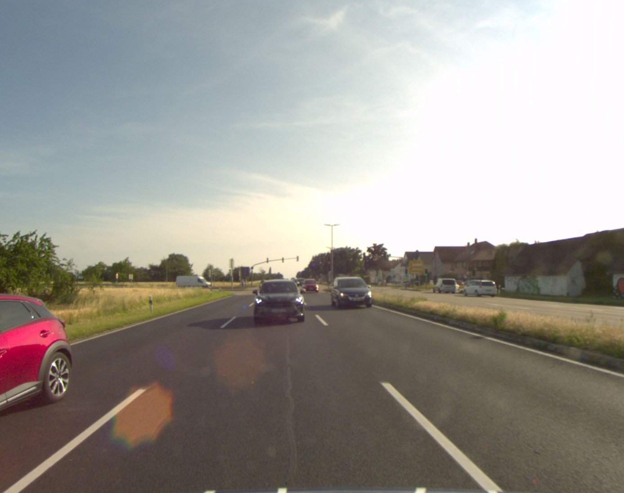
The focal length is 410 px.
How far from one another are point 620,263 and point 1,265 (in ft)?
160

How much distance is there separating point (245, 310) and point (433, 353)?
1518 centimetres

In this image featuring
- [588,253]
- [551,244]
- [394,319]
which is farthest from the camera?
[551,244]

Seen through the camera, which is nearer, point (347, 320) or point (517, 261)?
point (347, 320)

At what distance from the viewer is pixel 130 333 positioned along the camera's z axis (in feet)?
43.0

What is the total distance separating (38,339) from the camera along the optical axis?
4928 millimetres

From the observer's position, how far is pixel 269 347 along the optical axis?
10051 mm

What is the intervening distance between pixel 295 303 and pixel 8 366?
12.4m

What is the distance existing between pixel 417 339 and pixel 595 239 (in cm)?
4203

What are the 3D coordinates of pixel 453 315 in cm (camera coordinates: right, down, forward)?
(463, 234, 1383)

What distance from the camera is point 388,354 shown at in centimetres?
892

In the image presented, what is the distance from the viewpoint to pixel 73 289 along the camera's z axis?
104 ft

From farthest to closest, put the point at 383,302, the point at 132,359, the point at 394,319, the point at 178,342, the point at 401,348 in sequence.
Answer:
the point at 383,302 → the point at 394,319 → the point at 178,342 → the point at 401,348 → the point at 132,359

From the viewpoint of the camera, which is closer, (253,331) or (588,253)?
(253,331)

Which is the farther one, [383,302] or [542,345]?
[383,302]

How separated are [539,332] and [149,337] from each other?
10.6 meters

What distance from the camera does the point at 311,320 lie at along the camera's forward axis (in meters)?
16.5

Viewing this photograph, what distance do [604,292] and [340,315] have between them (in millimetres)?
35892

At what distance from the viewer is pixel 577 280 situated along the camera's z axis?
44202 mm

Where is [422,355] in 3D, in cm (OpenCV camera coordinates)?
(231, 234, 878)

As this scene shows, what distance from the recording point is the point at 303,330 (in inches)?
518

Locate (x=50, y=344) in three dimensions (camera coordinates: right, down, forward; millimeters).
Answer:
(-3493, 1303, 5098)

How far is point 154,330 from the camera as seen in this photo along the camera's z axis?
13885 millimetres
